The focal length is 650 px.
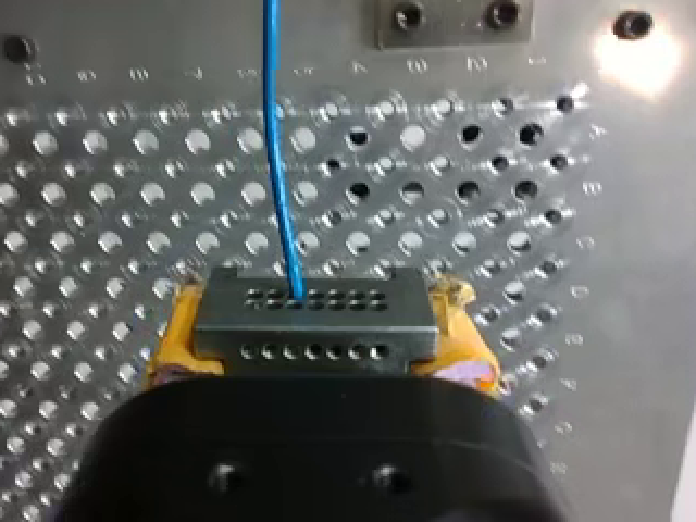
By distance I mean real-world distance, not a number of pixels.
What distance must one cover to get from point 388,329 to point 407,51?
0.141 m

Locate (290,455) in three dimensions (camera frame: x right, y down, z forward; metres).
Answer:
(-0.007, 0.023, 0.077)

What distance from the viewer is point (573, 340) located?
0.855 ft

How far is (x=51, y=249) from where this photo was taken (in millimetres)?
262

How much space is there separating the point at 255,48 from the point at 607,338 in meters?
0.173

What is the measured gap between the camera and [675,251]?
0.246m

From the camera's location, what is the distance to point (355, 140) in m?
0.243

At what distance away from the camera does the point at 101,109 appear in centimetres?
24.2

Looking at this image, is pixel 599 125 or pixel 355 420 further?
pixel 599 125

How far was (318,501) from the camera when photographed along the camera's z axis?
71 millimetres

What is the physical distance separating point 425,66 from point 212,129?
8.1 centimetres

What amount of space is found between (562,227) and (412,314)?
0.145 meters

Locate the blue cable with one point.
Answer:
(277, 162)

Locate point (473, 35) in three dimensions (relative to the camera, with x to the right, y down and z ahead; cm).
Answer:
(4.1, -7.5, 22.1)

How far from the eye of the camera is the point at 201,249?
10.17 inches

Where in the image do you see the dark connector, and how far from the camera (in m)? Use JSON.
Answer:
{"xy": [309, 320], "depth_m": 0.117}

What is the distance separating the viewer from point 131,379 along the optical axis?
28.1 cm

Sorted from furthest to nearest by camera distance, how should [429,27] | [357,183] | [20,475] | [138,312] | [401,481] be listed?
[20,475]
[138,312]
[357,183]
[429,27]
[401,481]

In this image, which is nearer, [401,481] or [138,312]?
[401,481]
